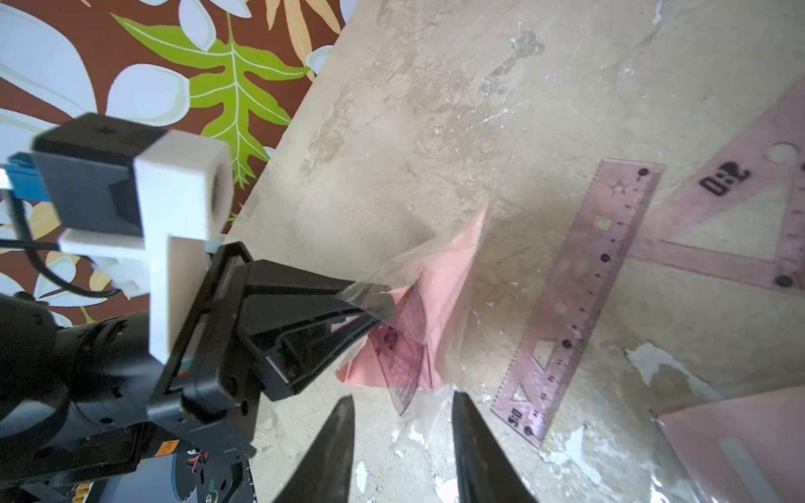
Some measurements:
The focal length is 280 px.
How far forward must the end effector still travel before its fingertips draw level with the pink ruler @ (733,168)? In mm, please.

approx. 78 millimetres

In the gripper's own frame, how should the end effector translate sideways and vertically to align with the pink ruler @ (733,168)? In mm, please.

161 millimetres to the right and 60 millimetres up

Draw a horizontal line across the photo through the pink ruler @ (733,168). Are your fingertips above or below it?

below

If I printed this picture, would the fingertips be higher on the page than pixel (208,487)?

yes

